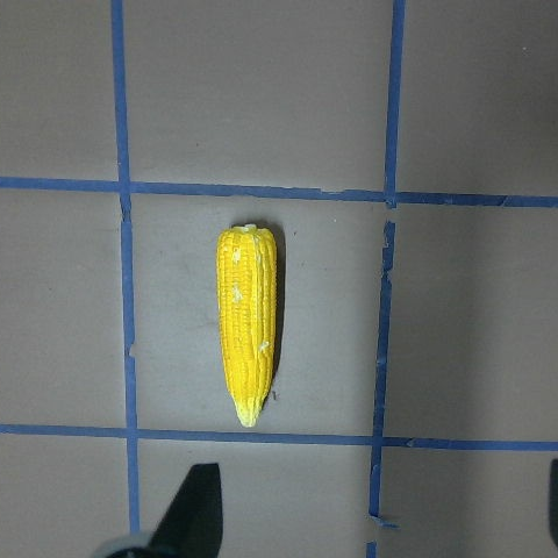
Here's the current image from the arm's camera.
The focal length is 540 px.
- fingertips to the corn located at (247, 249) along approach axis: 291 mm
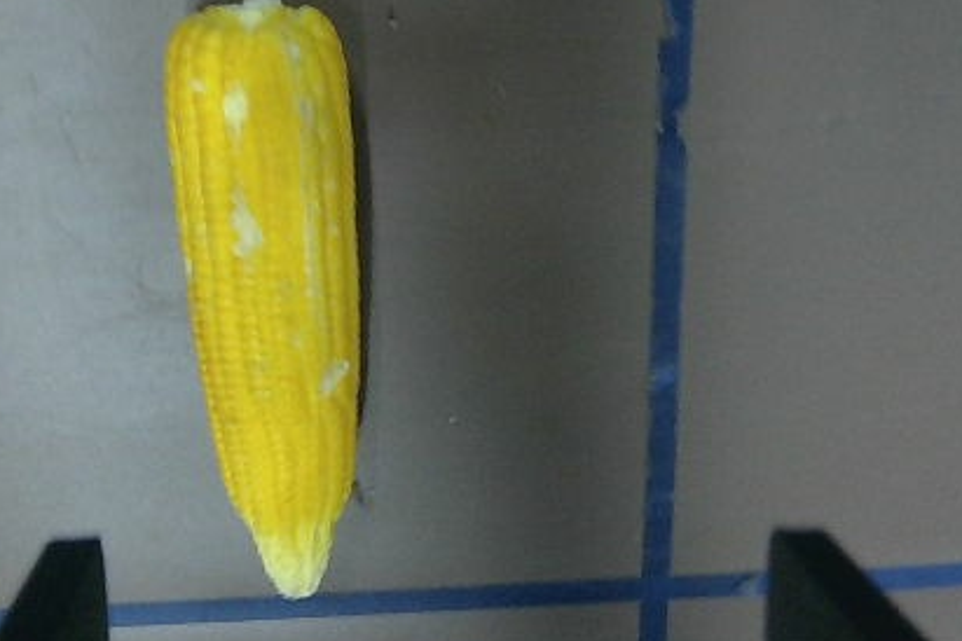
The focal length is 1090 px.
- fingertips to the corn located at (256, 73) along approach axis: 124 mm
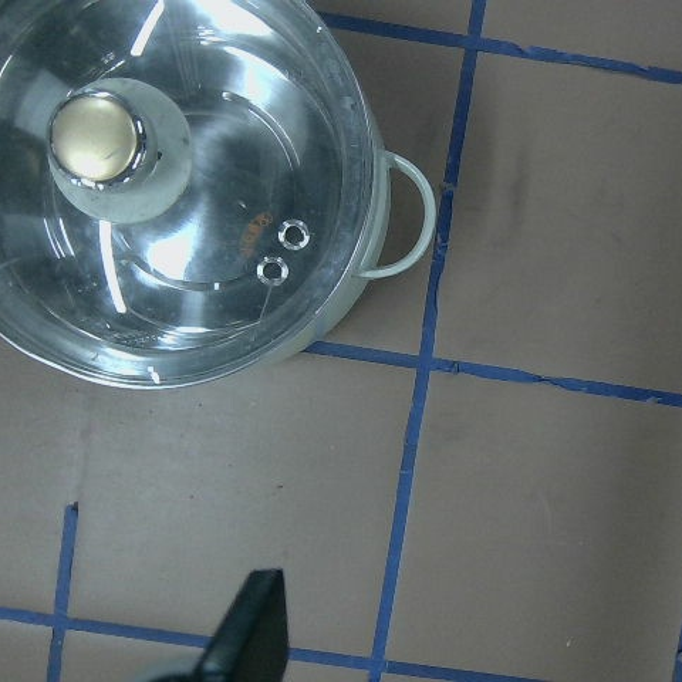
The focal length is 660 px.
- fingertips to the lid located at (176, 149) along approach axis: 163 mm
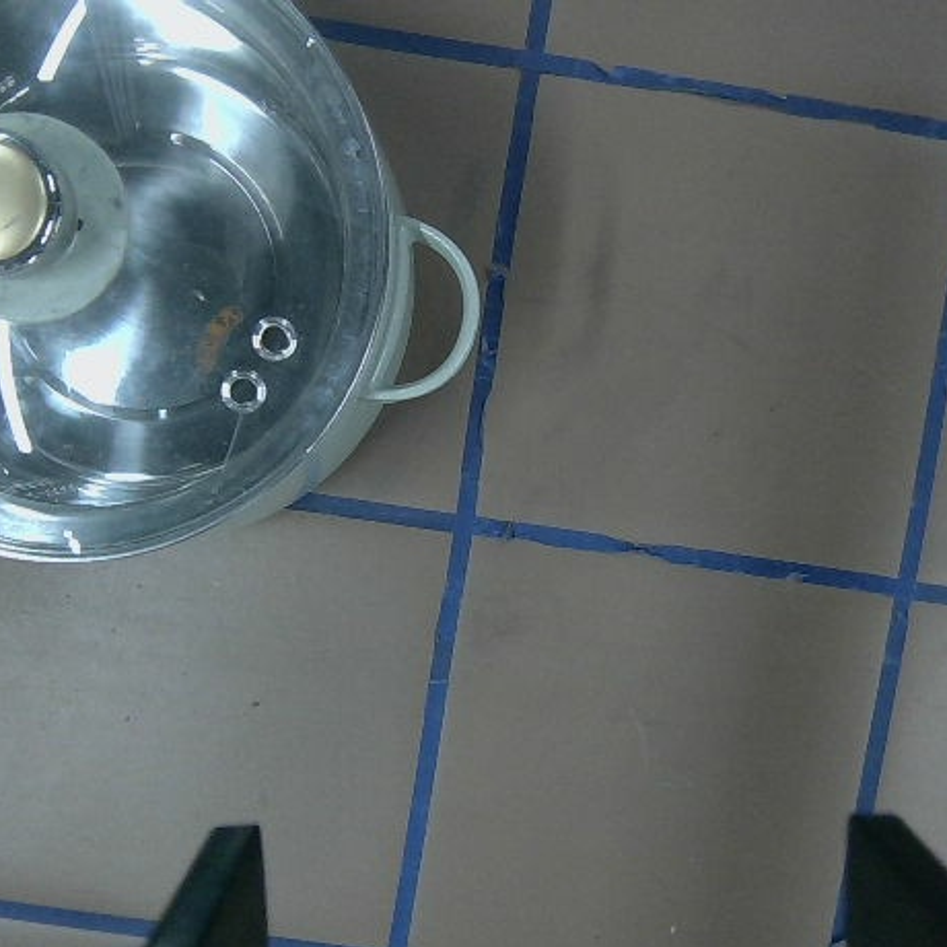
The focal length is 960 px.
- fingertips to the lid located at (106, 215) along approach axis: 164 mm
